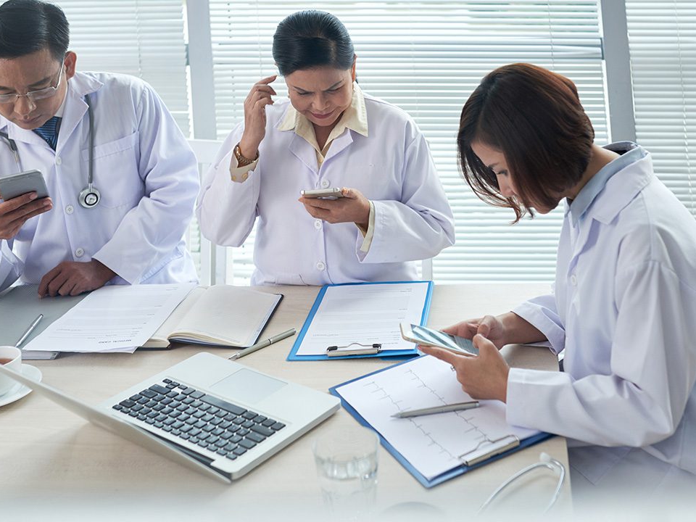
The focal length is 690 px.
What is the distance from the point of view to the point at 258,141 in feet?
5.88

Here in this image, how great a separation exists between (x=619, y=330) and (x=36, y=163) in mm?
1573

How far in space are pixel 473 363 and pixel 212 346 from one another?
56 cm

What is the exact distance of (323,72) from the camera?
5.48 feet

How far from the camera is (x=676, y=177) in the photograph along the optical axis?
2.51 metres

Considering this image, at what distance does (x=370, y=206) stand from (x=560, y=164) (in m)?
0.64

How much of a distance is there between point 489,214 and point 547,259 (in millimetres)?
282

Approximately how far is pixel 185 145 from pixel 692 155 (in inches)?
70.3

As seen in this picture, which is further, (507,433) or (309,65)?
(309,65)

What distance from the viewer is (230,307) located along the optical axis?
5.11ft

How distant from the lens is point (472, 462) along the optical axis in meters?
0.95

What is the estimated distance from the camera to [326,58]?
165 centimetres

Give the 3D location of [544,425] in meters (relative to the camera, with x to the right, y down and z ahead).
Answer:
(0.29, 0.24, 1.01)

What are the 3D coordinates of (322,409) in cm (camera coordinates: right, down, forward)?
(-4, 24, 111)

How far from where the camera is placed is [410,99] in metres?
2.65

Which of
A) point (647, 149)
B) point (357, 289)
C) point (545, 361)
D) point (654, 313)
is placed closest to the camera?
point (654, 313)

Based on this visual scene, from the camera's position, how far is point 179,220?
202 cm

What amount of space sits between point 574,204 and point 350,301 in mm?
581

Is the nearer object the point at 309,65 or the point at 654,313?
the point at 654,313

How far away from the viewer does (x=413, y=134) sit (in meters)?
1.85

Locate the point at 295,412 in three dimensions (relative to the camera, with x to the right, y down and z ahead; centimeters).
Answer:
(-8, 24, 110)

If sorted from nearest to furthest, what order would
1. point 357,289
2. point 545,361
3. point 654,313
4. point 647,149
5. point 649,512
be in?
point 649,512 < point 654,313 < point 545,361 < point 357,289 < point 647,149

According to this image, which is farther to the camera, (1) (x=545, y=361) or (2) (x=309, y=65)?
(2) (x=309, y=65)
